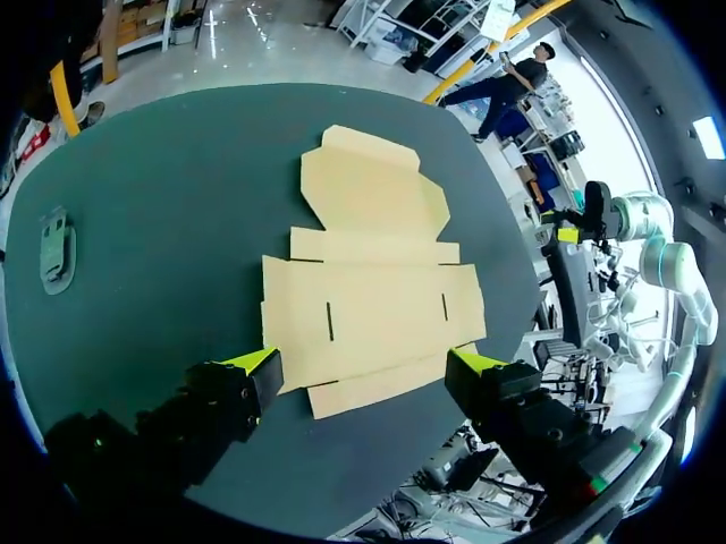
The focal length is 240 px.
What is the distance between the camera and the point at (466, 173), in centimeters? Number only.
52.6

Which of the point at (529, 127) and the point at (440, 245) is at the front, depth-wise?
point at (440, 245)

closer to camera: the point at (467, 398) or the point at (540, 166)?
point at (467, 398)

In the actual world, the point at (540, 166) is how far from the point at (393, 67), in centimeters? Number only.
285.2

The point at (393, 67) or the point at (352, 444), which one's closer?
point at (352, 444)

